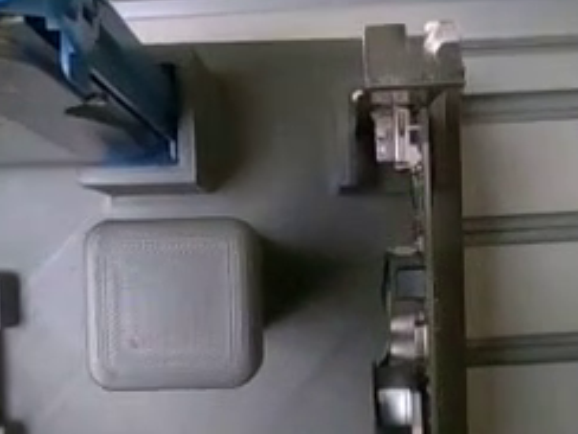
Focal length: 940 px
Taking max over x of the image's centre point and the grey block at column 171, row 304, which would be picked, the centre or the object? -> the centre
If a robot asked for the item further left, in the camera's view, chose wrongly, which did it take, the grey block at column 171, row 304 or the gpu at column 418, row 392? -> the gpu
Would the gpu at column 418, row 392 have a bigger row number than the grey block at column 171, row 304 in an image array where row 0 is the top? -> yes
